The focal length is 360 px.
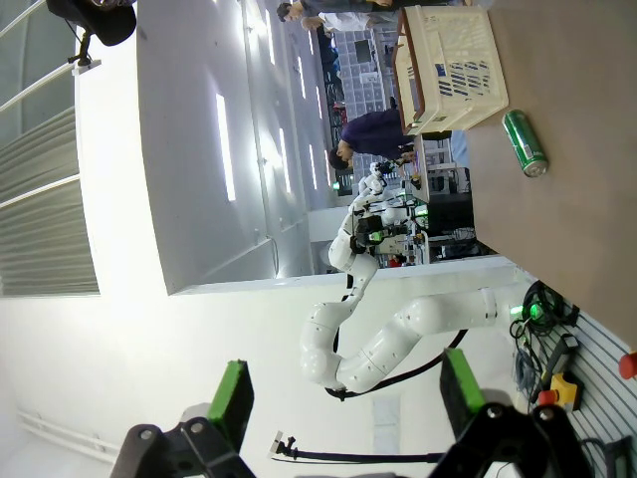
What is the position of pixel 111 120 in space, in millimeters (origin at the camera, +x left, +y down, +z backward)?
(1390, -900, -2171)

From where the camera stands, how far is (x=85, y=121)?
2208mm

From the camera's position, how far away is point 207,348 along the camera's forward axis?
1.758m

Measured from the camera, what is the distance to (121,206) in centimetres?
214.6

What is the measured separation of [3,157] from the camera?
2.655 metres

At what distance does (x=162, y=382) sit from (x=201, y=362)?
13.24 inches

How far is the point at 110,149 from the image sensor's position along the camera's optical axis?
2.170 m

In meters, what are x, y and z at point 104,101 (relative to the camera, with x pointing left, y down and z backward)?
(1.497, -1.076, -2.182)

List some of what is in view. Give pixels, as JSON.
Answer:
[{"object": "cream-white Shopping basket", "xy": [445, 70]}]

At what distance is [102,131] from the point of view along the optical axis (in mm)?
2184

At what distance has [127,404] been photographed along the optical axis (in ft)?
6.454

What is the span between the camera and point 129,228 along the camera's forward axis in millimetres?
2135

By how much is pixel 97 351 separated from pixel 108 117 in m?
1.603
